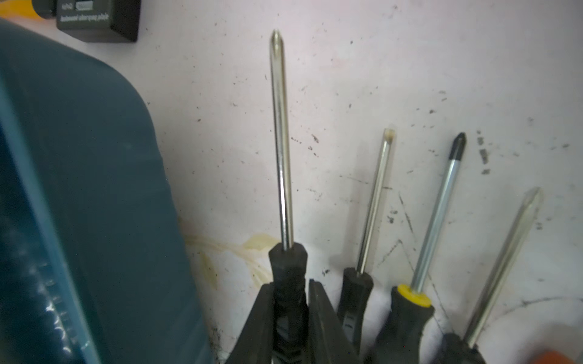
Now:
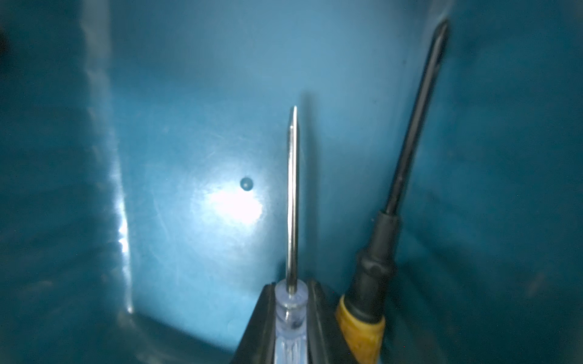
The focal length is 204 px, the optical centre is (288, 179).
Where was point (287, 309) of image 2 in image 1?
moved
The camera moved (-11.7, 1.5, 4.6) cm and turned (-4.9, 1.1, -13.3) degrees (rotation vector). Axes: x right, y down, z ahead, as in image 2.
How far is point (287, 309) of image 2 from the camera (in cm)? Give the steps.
Same point in image 1: it moved, so can't triangulate
Estimated depth: about 7.8 cm
